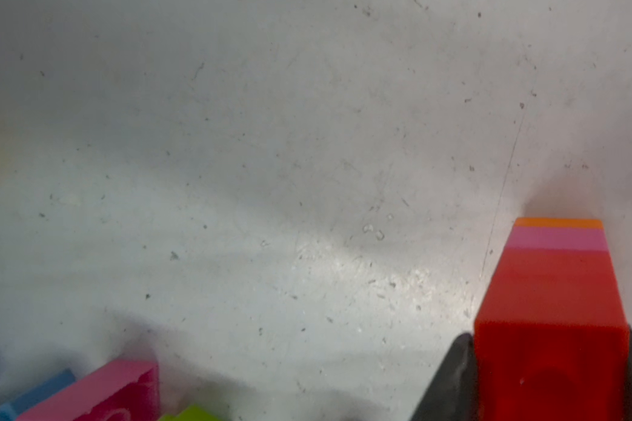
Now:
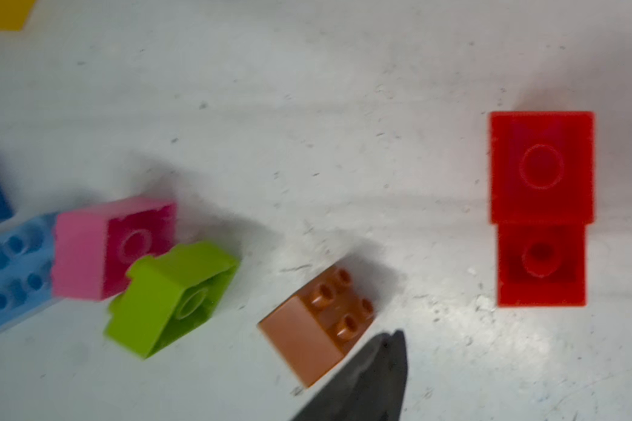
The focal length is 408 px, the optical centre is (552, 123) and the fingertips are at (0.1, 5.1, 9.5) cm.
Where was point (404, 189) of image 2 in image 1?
[404, 344]
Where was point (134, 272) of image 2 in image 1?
out of view
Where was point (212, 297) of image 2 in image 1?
out of view
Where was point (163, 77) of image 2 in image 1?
[128, 226]
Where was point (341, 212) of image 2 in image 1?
[335, 370]
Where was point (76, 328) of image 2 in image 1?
out of view
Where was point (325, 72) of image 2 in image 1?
[302, 211]
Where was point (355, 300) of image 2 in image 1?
out of view
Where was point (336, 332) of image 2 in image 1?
out of view
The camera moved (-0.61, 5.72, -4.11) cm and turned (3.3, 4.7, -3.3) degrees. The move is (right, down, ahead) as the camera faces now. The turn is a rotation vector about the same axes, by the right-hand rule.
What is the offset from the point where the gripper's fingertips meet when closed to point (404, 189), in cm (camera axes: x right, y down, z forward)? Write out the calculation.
Same point in image 1: (404, 344)
Lens distortion: small
Corrected for the turn = (404, 344) rotated by (-3.3, -4.7, 3.3) degrees = (345, 374)
Disparity in y = 374 - 189 = 185 px
Pixels from centre = 374 - 123 = 251 px
Depth = (focal length · move down - pixels from centre · move ahead) / disparity = (408 · 5.72 - 251 · (-4.11)) / 185 = (2333.76 - (-1031.61)) / 185 = 3365.37 / 185 = 18.2 cm
Right of the camera ≈ -6.6 cm
Down from the camera ≈ 2.7 cm
Offset = (right, down, depth) - fingertips = (-6.6, 2.7, 18.2) - (0.1, 5.1, 9.5) = (-6.7, -2.4, 8.7) cm
If I closed now, would that point be between the fingertips? no
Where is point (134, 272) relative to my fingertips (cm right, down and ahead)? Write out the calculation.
Same point in image 1: out of view, so can't triangulate
Depth by eye ≈ 16.1 cm
Right of the camera ≈ -16.5 cm
Down from the camera ≈ 5.5 cm
Offset = (right, down, depth) - fingertips = (-16.5, 5.5, 16.1) - (0.1, 5.1, 9.5) = (-16.6, 0.4, 6.6) cm
If I closed now, would that point be between the fingertips? no
